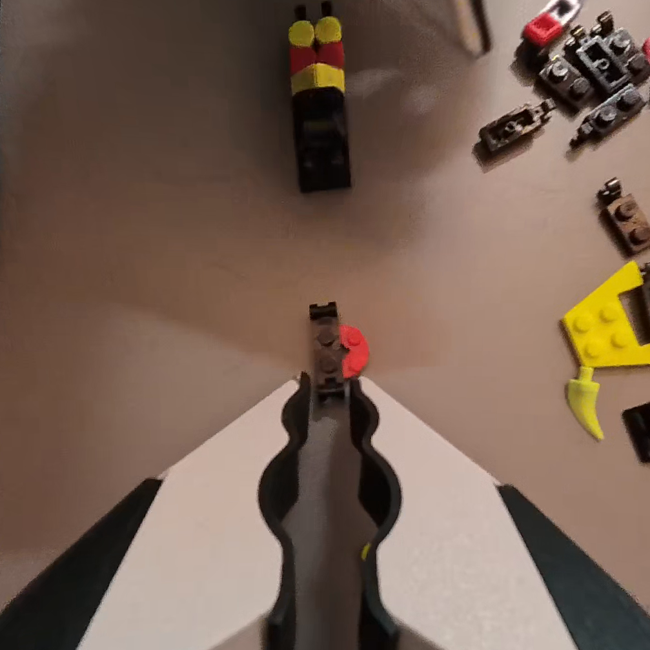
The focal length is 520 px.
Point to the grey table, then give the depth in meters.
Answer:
(148, 277), 0.174 meters

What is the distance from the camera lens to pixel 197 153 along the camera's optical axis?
0.183 meters

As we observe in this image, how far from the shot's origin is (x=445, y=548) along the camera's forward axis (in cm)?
7.5

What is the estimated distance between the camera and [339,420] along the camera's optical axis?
15.5cm

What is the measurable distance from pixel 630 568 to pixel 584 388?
5.3 cm

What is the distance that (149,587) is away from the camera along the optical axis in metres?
0.068

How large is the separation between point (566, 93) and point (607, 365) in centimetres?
8.2

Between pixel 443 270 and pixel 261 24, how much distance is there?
100mm

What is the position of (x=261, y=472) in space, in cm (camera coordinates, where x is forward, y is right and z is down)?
(9.2, -1.1, 2.8)

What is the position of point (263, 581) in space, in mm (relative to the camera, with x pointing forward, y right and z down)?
(69, -9, 37)

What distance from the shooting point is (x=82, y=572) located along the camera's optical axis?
7.1 cm

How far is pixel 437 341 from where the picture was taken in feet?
0.520

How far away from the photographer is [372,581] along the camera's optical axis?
0.228 feet

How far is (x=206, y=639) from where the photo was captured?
60 millimetres
